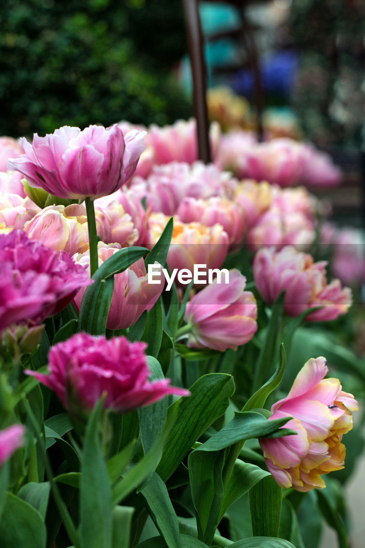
Q: I'm curious how long the pink tulip at (102, 375) is. (Unit: mm) Number only.
A: 86
Q: which of the pink tulip at (102, 375) and the green stem at (92, 236) does the camera see from farther away
A: green stem
Q: How far is the broad green tulip leaf at (194, 418) from me, looking through this camera (mm)? Number only.
A: 584
